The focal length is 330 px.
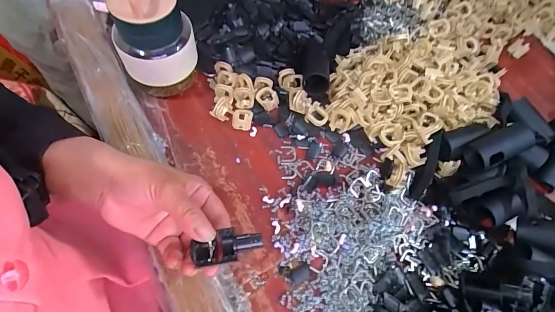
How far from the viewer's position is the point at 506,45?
44.5 centimetres

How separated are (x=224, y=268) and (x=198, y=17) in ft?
0.98

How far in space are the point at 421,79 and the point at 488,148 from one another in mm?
104

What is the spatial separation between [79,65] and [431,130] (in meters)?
0.39

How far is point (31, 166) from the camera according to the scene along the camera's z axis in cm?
27.3

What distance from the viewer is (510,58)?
45.0 cm

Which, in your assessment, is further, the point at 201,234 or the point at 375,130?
the point at 375,130

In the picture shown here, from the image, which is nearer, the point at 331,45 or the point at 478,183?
the point at 478,183

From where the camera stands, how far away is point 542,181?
14.16 inches

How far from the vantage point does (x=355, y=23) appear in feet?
1.40

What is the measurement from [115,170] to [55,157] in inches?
2.06

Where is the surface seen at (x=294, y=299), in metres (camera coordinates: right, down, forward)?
(0.015, 0.131, 0.304)

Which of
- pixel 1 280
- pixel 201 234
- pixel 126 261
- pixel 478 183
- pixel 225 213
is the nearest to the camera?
pixel 1 280

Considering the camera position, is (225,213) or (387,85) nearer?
(225,213)

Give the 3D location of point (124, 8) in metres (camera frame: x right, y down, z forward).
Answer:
(-0.129, -0.125, 0.283)

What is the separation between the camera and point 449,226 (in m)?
0.34

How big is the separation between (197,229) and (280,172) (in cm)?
13.5

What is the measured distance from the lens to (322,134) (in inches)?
14.81

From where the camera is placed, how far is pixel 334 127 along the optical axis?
0.38 m

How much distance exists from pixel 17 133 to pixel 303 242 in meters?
0.26

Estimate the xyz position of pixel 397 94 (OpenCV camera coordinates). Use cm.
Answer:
(13.5, -6.9, 36.8)

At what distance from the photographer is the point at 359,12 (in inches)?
17.67

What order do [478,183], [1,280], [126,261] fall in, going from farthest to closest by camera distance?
[126,261], [478,183], [1,280]
